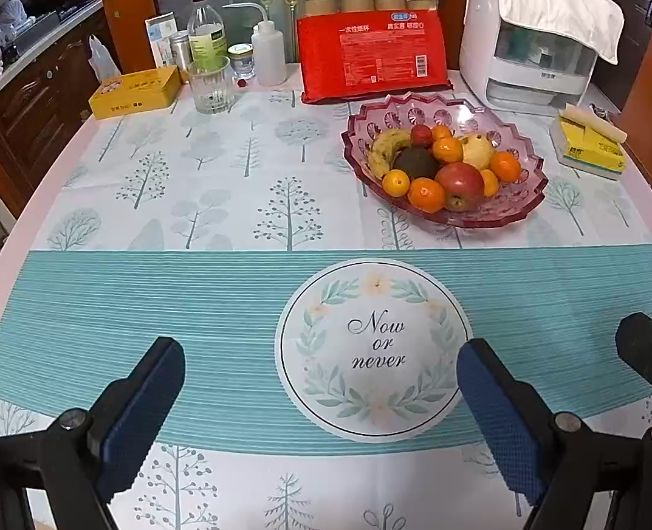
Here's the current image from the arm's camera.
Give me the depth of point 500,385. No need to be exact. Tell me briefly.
Its depth is about 87 mm.

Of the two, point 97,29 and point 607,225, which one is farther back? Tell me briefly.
point 97,29

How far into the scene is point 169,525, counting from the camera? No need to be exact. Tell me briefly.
259 mm from the camera.

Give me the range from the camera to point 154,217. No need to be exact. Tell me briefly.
Estimated at 470 mm.

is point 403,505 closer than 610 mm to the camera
Yes

